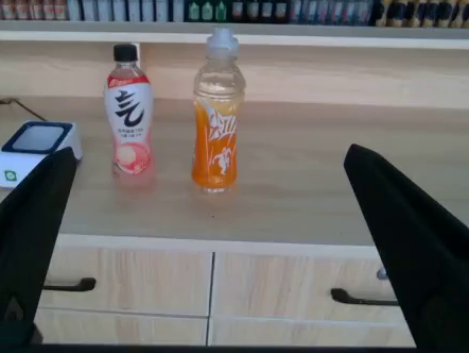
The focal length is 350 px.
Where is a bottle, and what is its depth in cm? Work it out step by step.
Pixel: (128, 95)
Edge pixels: (128, 44), (128, 175)
Size in the image = 175 - 44 = 131 px
Real size ~ 17.3 cm
Depth = focal length * real size / size in the image = 350 * 17.3 / 131 = 46.2 cm
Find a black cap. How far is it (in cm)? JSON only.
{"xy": [123, 53], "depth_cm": 42.6}
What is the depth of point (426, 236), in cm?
8.3
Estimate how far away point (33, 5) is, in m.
1.97
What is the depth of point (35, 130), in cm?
52.3
